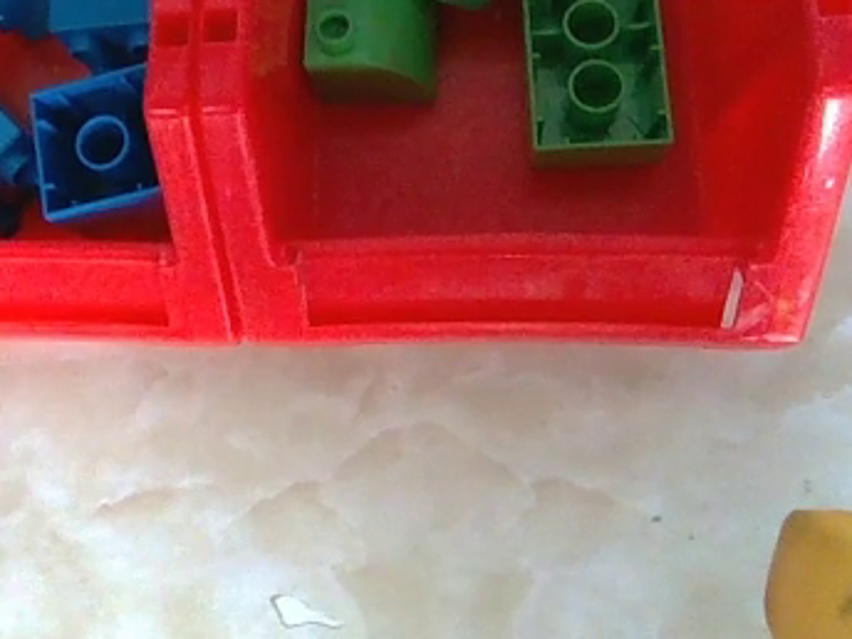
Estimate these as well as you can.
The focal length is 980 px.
If the gripper were to line up with the red tray at (511, 291), would it shift left or right?
A. right
B. left
=> A
Would the gripper still be short of the red tray at (511, 291) after advancing 82mm in the direction it points?
A. Yes
B. No
=> A
